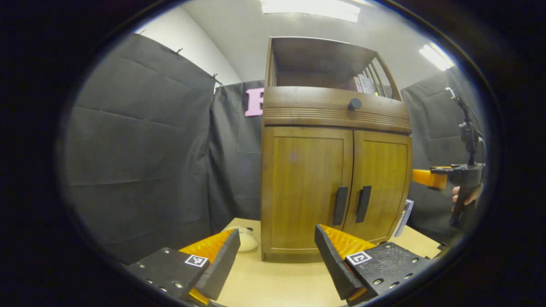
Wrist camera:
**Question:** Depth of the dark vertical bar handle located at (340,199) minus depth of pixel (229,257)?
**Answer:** 293 millimeters

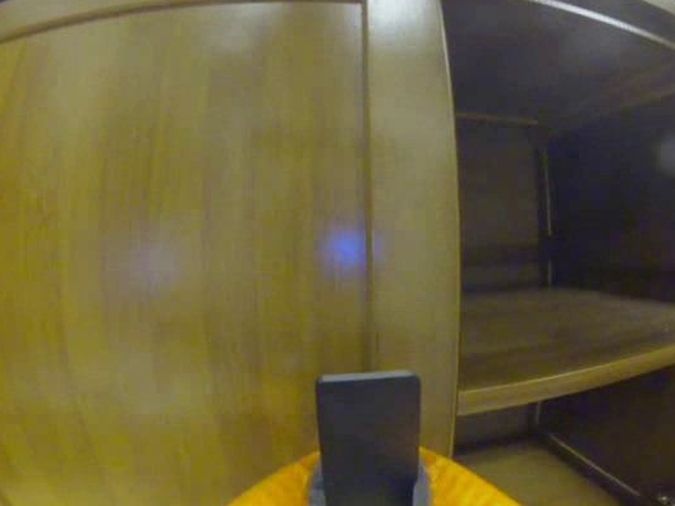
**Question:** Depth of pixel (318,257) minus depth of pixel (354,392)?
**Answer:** 39 millimeters

